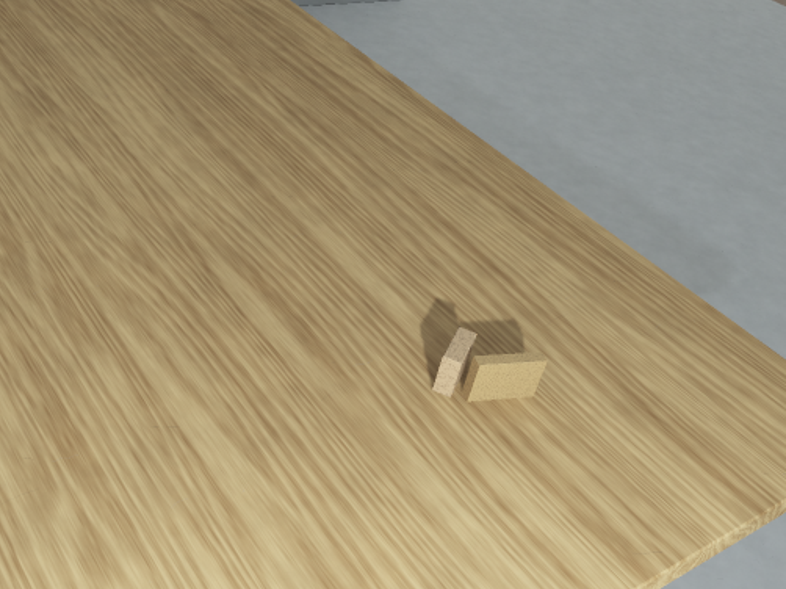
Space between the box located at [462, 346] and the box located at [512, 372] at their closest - 0.007 m
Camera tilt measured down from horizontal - 35°
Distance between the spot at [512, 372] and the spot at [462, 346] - 0.052 m
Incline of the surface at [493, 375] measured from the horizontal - 90°
